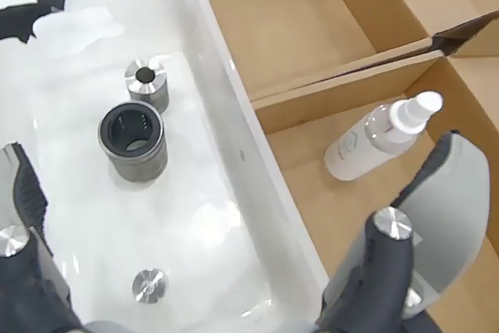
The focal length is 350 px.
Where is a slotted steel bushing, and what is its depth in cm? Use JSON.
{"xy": [148, 84], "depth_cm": 30.9}
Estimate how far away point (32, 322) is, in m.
0.067
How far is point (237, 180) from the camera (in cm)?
31.8
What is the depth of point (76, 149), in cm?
33.3
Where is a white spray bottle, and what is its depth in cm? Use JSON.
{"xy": [376, 137], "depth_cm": 25.1}
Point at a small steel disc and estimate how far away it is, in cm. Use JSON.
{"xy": [148, 285], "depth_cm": 25.3}
